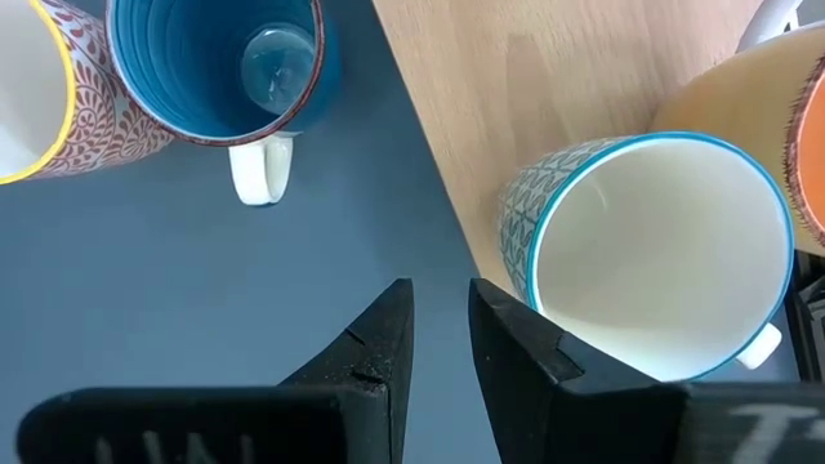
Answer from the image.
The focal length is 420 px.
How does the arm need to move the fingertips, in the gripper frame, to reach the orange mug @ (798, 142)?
110 mm right; 37 mm up; 36 mm forward
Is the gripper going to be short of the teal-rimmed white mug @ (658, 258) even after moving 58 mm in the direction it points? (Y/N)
Y
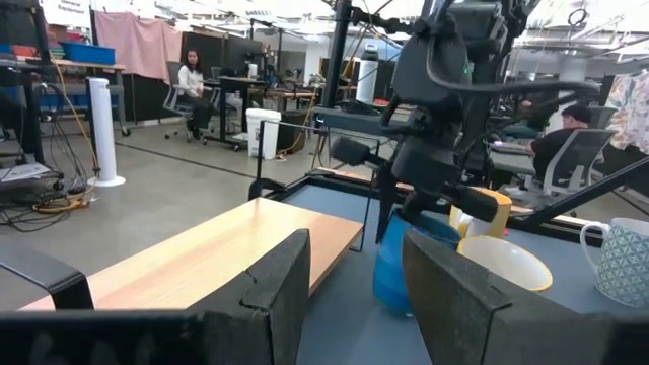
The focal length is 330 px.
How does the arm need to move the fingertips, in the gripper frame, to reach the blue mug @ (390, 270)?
55 mm right; 144 mm down; 196 mm forward
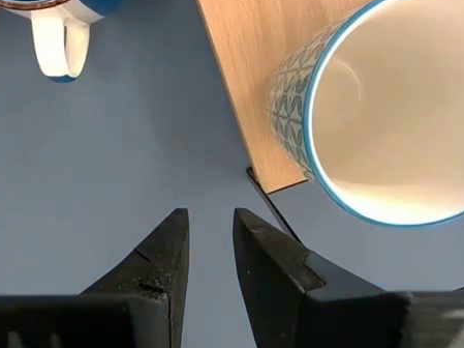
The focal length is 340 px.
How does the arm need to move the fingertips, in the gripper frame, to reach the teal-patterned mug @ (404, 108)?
103 mm right; 26 mm up; 80 mm forward
